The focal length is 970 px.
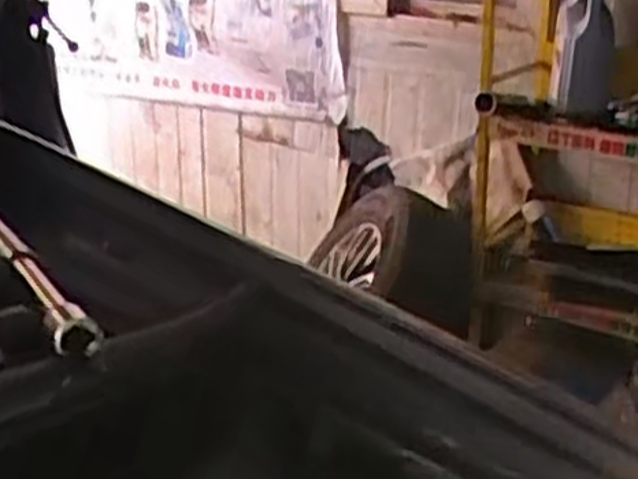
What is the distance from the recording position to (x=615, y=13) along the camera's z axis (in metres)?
1.89

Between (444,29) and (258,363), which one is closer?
(258,363)

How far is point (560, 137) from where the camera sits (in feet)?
6.52

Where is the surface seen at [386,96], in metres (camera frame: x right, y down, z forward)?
(0.171, -0.359, 2.437)

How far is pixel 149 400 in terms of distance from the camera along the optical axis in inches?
19.50

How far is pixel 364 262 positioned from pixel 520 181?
42.0 centimetres

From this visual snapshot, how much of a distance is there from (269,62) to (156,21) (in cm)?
37.1

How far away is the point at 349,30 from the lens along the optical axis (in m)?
2.41

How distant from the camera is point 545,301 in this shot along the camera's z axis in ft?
7.29

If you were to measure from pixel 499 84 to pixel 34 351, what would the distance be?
1773mm

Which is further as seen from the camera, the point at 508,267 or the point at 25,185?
the point at 508,267

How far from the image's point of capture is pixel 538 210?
233.6 cm

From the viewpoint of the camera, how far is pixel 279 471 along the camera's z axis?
0.52m

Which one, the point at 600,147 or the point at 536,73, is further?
the point at 536,73

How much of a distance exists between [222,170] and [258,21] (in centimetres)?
57.8

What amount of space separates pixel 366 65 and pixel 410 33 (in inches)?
6.01

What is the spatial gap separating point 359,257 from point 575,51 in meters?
0.69

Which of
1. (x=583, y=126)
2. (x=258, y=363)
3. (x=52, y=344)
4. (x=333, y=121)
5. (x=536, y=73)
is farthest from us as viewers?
(x=333, y=121)

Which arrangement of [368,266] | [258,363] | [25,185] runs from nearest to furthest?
[258,363] < [25,185] < [368,266]

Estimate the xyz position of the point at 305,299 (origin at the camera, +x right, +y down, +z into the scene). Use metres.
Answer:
(-0.008, 0.035, 0.574)

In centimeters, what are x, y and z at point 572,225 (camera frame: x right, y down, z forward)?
(61.1, -3.5, 231.2)

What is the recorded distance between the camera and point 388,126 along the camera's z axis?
2.54 m

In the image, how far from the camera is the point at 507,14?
217.5 cm
